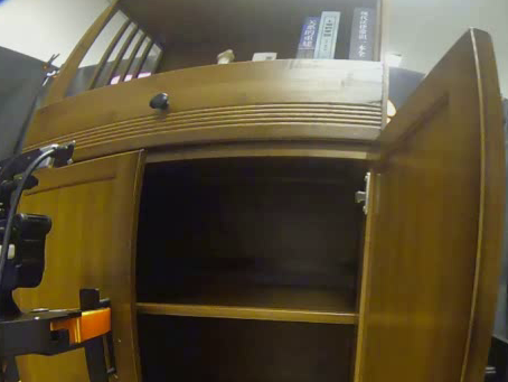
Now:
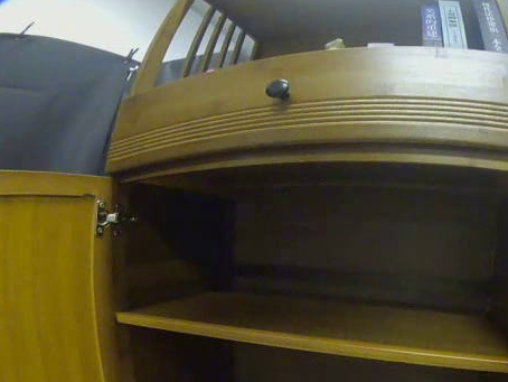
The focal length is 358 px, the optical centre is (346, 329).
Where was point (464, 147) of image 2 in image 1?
[304, 142]
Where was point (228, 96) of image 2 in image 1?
[122, 106]
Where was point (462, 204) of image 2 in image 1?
[326, 193]
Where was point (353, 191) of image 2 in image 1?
[230, 185]
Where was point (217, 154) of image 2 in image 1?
[111, 156]
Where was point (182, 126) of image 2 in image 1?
[86, 132]
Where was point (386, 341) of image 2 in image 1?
[242, 305]
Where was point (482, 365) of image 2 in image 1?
[321, 320]
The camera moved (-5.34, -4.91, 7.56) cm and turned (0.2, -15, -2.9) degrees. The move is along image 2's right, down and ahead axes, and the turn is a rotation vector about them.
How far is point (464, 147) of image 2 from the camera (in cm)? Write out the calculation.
Match in image 1: (304, 142)
Lens distortion: too large to triangulate
Depth ≈ 28.8 cm
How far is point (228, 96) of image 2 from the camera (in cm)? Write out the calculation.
Match in image 1: (122, 106)
Lens distortion: too large to triangulate
Depth ≈ 32.6 cm
